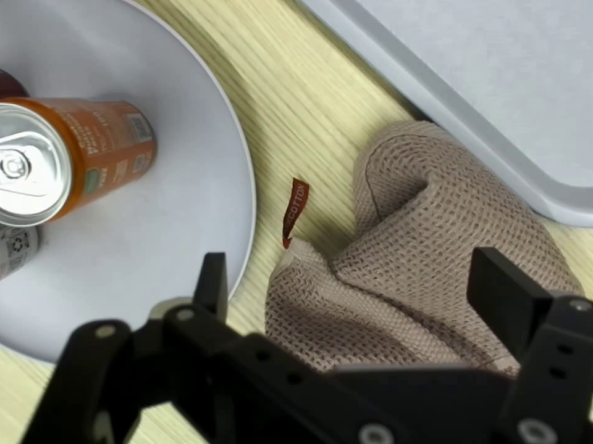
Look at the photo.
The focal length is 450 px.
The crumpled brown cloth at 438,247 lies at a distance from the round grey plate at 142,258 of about 7.7 in.
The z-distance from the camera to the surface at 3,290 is 12.7 in.
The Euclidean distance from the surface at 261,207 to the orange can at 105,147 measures 4.4 in.
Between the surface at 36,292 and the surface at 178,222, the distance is 5.0 in.
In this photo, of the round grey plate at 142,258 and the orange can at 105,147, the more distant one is the round grey plate.
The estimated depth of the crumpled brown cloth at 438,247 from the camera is 8.9 in.
